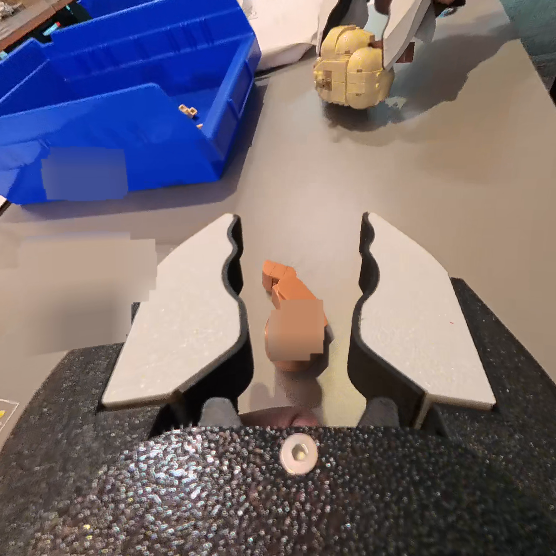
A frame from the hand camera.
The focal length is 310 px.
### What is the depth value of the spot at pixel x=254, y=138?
About 0.32 meters.

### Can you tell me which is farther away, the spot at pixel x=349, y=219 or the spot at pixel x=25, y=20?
I'd go with the spot at pixel x=25, y=20.

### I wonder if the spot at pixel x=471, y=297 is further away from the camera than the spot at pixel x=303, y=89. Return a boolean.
False

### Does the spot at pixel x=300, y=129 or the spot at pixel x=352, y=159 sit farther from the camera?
the spot at pixel x=300, y=129

